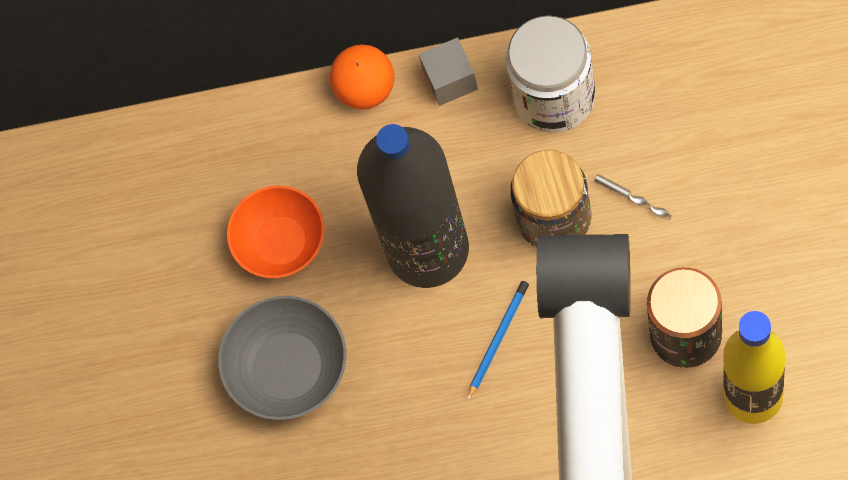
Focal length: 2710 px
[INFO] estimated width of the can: 0.07 m.
